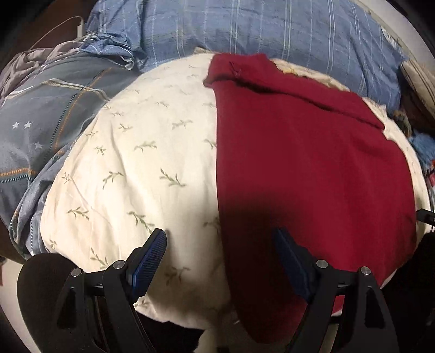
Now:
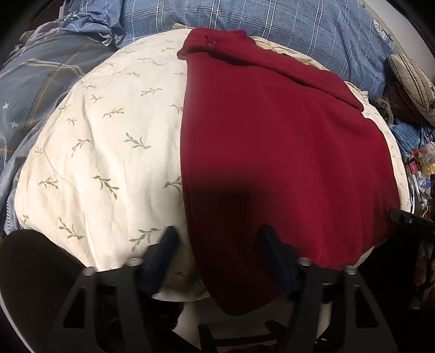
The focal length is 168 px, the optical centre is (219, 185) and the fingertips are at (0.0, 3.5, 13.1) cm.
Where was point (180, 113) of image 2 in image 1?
[214, 149]
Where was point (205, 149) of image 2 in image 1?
[241, 189]
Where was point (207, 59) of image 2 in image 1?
[234, 87]
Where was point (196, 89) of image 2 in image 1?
[227, 122]
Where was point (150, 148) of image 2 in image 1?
[186, 188]
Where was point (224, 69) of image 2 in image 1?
[252, 99]
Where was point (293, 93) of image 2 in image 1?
[318, 120]
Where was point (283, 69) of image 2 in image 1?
[307, 94]
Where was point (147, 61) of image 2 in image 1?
[173, 90]
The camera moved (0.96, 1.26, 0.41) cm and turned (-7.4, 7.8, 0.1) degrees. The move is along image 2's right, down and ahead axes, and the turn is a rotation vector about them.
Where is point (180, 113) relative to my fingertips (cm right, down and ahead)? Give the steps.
Same point in image 1: (214, 149)
Lens distortion: too large to triangulate
Depth ≈ 12.9 cm
Right of the camera ≈ -3.3 cm
Down from the camera ≈ -6.0 cm
Offset = (right, down, depth) - fingertips = (-3.3, -6.0, 12.9) - (0.0, 3.5, 13.1) = (-3.3, -9.5, -0.2) cm
Between the fingers? no
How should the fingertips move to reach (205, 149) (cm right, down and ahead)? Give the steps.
Same point in image 1: (241, 189)
Lens distortion: small
Corrected for the turn = (241, 189) rotated by (7.4, -7.8, -0.1) degrees = (218, 167)
Parallax in y = 167 - 149 = 18 px
Pixels from centre = 167 - 185 = -18 px
Depth = (focal length · move down - pixels from centre · move ahead) / parallax = (168 · 1.26 - (-18) · 0.41) / 18 = (211.68 - (-7.38)) / 18 = 219.06 / 18 = 12.2 cm
Right of the camera = (x - centre x) · depth / focal length = (205 - 219) · 12.2 / 168 = -1.0 cm
Down from the camera = (y - centre y) · depth / focal length = (149 - 185) · 12.2 / 168 = -2.6 cm
Offset = (right, down, depth) - fingertips = (-1.0, -2.6, 12.2) - (0.0, 3.5, 13.1) = (-1.0, -6.1, -0.9) cm
Between the fingers? no
